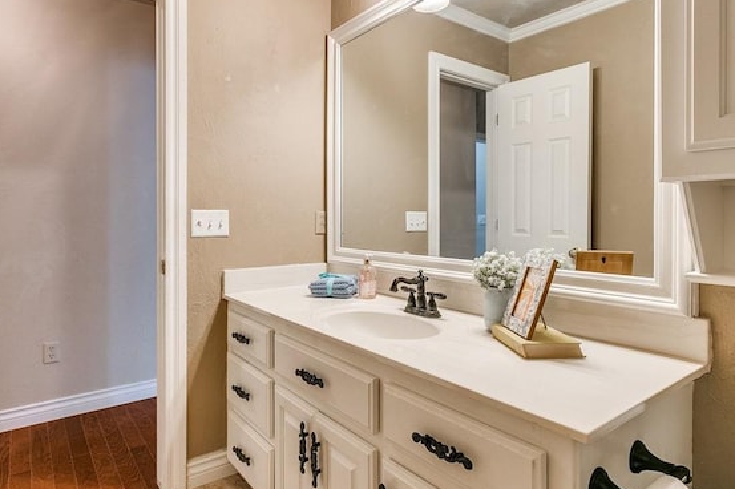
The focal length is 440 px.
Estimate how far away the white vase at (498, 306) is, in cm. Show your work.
Opposite edges: (489, 288), (489, 329)
Real size ~ 11.8 cm
Apparent size = 329 - 288 = 41 px
Depth = focal length * real size / apparent size = 440 * 11.8 / 41 = 126.6 cm
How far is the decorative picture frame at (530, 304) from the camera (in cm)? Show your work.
Opposite edges: (550, 258), (519, 336)
Real size ~ 21.3 cm
Apparent size = sqrt((550 - 519)**2 + (336 - 258)**2) = 84 px
Depth = focal length * real size / apparent size = 440 * 21.3 / 84 = 111.6 cm
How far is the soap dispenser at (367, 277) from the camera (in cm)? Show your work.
Opposite edges: (367, 256), (367, 299)
Real size ~ 17.8 cm
Apparent size = 299 - 256 = 43 px
Depth = focal length * real size / apparent size = 440 * 17.8 / 43 = 182.1 cm
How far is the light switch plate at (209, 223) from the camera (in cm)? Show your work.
Opposite edges: (190, 223), (229, 223)
Real size ~ 16.4 cm
Apparent size = 229 - 190 = 39 px
Depth = focal length * real size / apparent size = 440 * 16.4 / 39 = 185.0 cm
